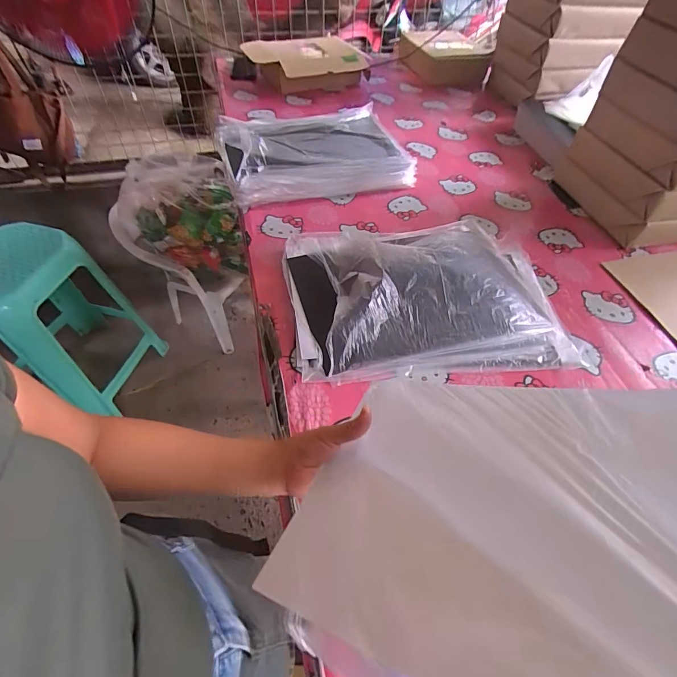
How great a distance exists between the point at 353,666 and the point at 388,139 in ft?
3.074

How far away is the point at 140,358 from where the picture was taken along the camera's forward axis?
1.484 m

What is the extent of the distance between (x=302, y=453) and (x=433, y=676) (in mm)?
207

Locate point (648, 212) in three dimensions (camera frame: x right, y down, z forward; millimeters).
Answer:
(561, -228, 692)

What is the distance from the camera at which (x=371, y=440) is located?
0.379 metres

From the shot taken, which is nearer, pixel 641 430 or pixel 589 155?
pixel 641 430

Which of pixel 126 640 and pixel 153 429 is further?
pixel 153 429

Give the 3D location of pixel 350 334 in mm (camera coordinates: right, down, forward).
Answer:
(17, -6, 522)

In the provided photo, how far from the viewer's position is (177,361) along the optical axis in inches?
62.77

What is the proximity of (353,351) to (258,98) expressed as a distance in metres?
0.958

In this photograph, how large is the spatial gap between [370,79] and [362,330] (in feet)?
3.285

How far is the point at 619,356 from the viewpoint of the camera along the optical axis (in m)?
0.593

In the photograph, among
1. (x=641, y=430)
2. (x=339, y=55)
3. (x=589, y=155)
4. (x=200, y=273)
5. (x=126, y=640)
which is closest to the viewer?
(x=126, y=640)

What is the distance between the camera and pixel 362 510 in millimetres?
335

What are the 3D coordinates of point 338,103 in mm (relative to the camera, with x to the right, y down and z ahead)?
(1, -689, 1122)

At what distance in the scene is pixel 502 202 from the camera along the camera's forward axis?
842 mm

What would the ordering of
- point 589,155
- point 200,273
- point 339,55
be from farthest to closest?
point 200,273
point 339,55
point 589,155

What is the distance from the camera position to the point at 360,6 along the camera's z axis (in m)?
1.729

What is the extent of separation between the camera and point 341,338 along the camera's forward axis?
0.521 metres

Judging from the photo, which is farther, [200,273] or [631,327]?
[200,273]

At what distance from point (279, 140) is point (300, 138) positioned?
5.1 cm

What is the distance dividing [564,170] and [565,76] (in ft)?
1.148

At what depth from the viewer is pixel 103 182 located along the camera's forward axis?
1.491 m
